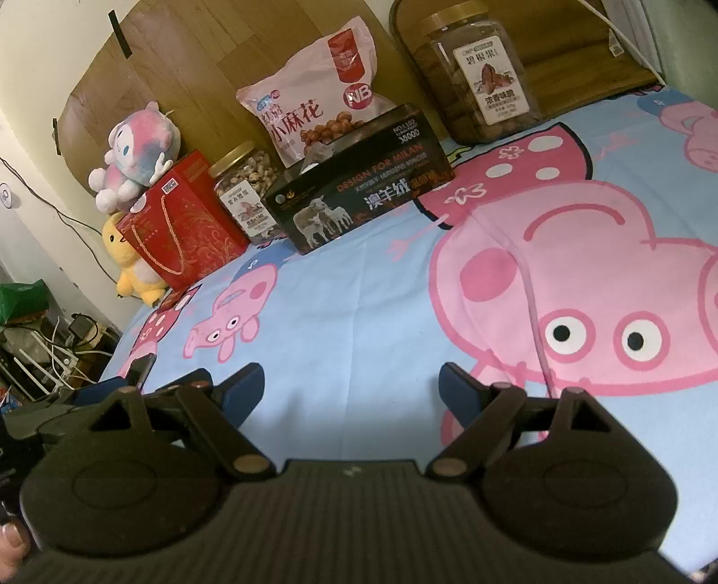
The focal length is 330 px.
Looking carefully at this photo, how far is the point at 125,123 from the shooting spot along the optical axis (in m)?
0.448

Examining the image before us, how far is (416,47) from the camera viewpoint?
397 millimetres

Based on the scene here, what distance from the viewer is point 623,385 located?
0.112 meters

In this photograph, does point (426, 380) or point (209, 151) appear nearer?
point (426, 380)

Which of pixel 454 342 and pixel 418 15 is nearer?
pixel 454 342

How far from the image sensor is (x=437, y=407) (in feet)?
0.546

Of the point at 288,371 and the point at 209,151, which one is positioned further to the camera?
the point at 209,151

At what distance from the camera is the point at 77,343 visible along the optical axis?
66.6 cm

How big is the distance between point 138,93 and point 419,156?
0.563m

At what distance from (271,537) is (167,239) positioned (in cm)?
59.5

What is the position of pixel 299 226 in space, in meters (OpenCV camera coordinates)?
(-0.058, -0.071, 0.366)

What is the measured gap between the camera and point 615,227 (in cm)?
16.7

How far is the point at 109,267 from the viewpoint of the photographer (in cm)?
76.6

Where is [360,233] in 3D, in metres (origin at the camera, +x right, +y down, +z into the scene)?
(0.009, -0.059, 0.350)

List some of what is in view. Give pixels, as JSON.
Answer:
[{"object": "white router", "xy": [54, 351]}]

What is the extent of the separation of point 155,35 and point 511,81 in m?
0.586

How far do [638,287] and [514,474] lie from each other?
157mm

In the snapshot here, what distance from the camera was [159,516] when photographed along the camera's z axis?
0.124ft
